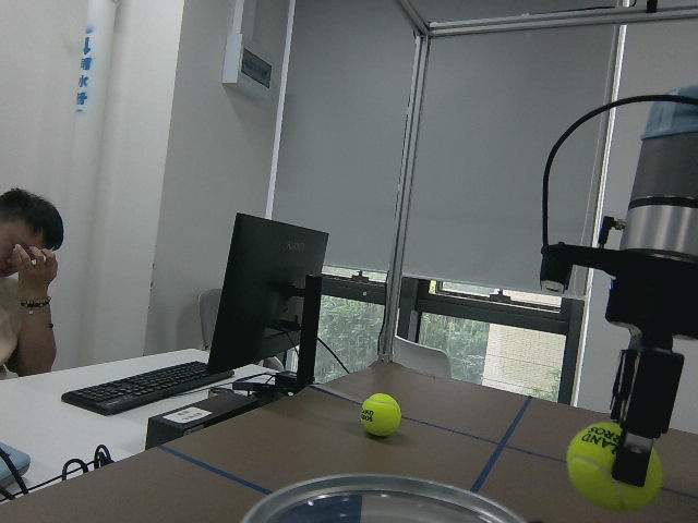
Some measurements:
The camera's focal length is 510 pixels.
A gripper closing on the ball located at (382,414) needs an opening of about 7 centimeters.
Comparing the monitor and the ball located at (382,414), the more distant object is the monitor.
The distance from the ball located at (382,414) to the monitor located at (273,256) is 44 centimeters.
